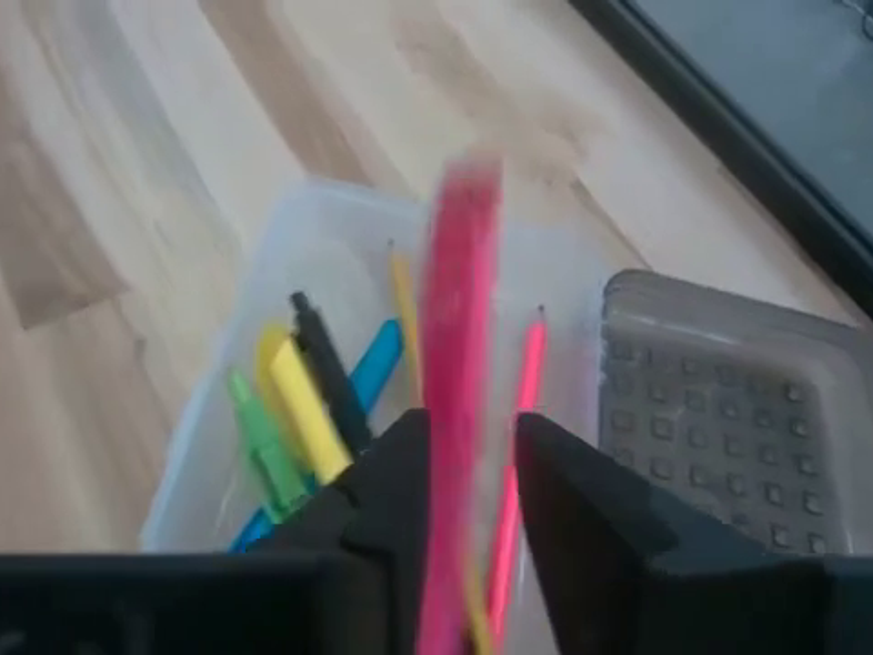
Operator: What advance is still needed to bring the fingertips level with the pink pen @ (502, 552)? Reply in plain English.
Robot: About 69 millimeters.
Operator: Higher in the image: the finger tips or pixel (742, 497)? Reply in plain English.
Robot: The finger tips are higher in the image.
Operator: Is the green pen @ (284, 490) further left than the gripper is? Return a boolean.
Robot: True
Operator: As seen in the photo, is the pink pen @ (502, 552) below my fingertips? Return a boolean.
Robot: True.
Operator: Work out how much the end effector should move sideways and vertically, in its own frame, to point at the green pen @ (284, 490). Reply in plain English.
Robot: Move the gripper 53 millimeters left and 56 millimeters down.
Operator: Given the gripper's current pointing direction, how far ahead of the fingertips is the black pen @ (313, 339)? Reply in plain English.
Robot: About 100 millimeters along the axis.
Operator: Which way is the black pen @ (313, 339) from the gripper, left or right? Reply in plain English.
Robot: My answer: left.
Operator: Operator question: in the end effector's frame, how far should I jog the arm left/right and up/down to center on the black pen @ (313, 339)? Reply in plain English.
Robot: To line the gripper up with the black pen @ (313, 339) in its own frame, it should move 48 millimeters left and 21 millimeters down.
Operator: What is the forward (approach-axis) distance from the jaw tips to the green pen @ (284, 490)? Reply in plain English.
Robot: 60 millimeters or so.
